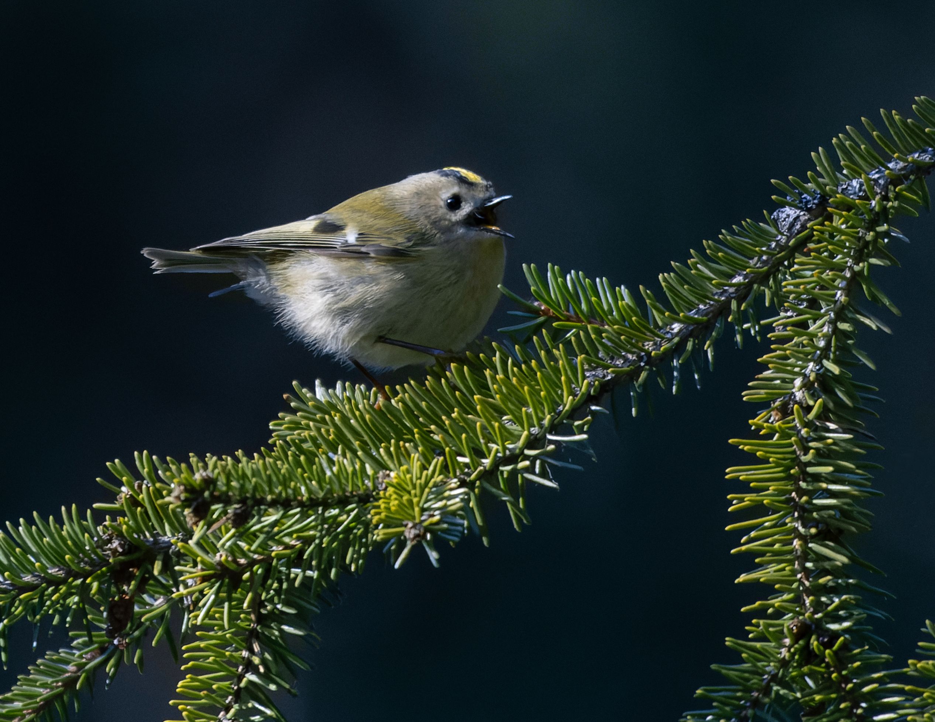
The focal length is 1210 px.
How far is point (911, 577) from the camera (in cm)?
35.3
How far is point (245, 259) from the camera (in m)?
0.309
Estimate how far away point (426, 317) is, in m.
0.272
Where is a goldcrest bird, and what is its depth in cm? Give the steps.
Location: (372, 268)
Endpoints: (156, 271), (504, 257)
Apparent size = √((504 - 156)² + (271 - 257)²) = 348 px
Real size ≈ 8.3 cm
Depth = focal length × real size / apparent size = 1210 × 8.3 / 348 = 28.9 cm
